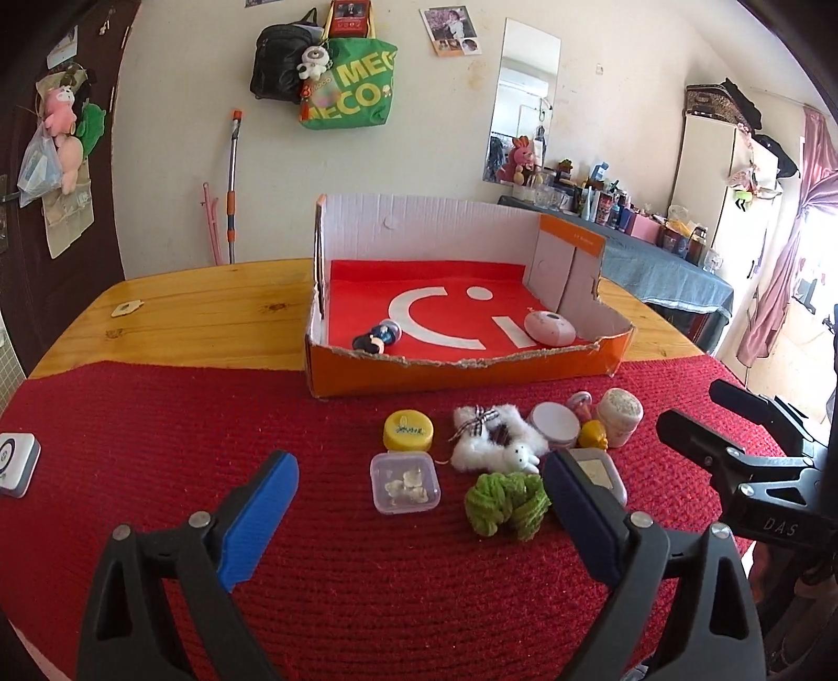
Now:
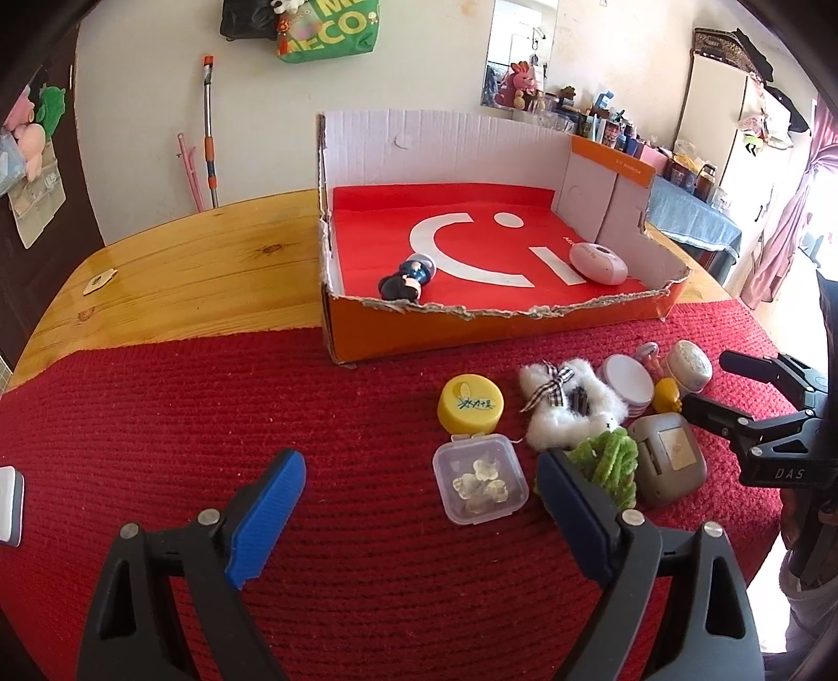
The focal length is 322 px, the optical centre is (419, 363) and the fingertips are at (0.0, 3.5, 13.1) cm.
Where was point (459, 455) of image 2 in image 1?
[391, 465]
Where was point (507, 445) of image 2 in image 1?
[429, 461]
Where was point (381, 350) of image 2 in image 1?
[346, 389]
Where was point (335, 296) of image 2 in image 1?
[314, 344]
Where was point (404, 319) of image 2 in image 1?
[360, 364]
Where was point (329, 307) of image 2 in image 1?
[310, 353]
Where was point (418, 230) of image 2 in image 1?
[398, 300]
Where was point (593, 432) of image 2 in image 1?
[505, 458]
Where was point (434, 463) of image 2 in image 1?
[371, 468]
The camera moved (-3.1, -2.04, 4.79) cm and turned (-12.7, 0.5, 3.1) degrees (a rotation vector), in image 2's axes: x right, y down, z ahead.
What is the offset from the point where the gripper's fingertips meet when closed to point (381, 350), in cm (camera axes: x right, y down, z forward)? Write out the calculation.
In image 1: (346, 389)
Lens distortion: small
Corrected for the turn = (346, 389) rotated by (12.7, -0.5, -3.1) degrees = (342, 321)
Parallax in x = 342 - 381 = -39 px
Pixels from centre = 342 - 419 = -77 px
Depth = (focal length * move right - pixels from centre * move ahead) / parallax = (322 * (-3.1) - (-77) * 4.79) / (-39) = (-998.2 - (-368.83)) / (-39) = -629.37 / (-39) = 16.1 cm
Right of the camera = (x - centre x) * depth / focal length = (381 - 419) * 16.1 / 322 = -1.9 cm
Down from the camera = (y - centre y) * depth / focal length = (350 - 363) * 16.1 / 322 = -0.7 cm
Offset = (right, down, depth) - fingertips = (-1.9, -0.7, 16.1) - (0.0, 3.5, 13.1) = (-1.9, -4.2, 3.0) cm
Between the fingers? no
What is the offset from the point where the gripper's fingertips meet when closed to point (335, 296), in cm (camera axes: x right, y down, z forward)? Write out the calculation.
In image 1: (314, 344)
Lens distortion: too large to triangulate
Depth: about 12.8 cm
Right of the camera: about -3.5 cm
Down from the camera: about -2.8 cm
Offset = (right, down, depth) - fingertips = (-3.5, -2.8, 12.8) - (0.0, 3.5, 13.1) = (-3.5, -6.3, -0.3) cm
Between the fingers? no
